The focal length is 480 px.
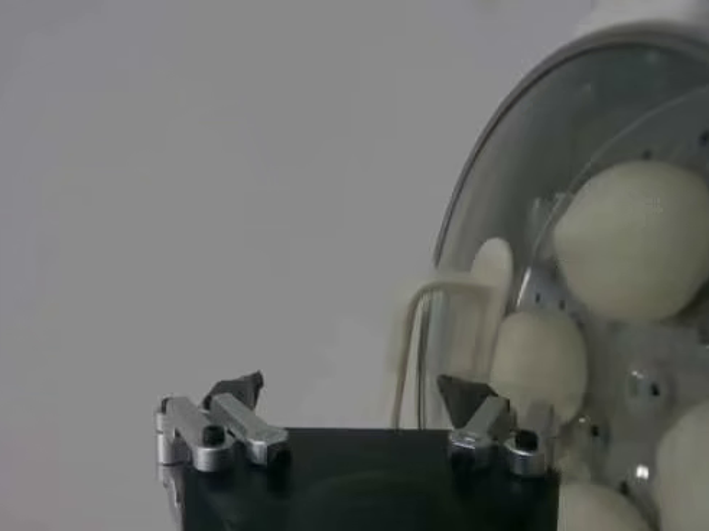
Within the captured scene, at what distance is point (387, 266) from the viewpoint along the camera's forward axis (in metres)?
0.541

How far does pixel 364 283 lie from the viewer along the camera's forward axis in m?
0.539

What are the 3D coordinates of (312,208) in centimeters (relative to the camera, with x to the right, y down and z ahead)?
(-4.6, -6.2, 51.6)

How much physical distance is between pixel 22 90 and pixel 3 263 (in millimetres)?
173

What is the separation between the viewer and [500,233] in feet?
1.054

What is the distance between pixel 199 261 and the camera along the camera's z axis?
0.502 m

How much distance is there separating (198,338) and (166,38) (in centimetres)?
31.2

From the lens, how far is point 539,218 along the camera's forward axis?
307 mm

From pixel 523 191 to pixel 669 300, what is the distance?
112 millimetres

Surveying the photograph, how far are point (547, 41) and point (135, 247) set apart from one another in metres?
0.508

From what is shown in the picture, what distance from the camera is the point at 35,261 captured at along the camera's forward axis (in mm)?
473

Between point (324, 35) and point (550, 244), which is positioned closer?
point (550, 244)

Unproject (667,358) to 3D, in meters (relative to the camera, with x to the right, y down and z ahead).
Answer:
(0.148, 0.044, 0.228)

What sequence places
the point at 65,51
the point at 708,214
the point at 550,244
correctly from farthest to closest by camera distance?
the point at 65,51, the point at 550,244, the point at 708,214

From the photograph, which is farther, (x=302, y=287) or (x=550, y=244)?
(x=302, y=287)

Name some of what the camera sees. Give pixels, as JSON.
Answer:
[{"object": "handle", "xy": [496, 283]}]

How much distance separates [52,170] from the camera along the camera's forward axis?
46.5 cm

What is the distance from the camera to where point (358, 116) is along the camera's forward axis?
20.19 inches
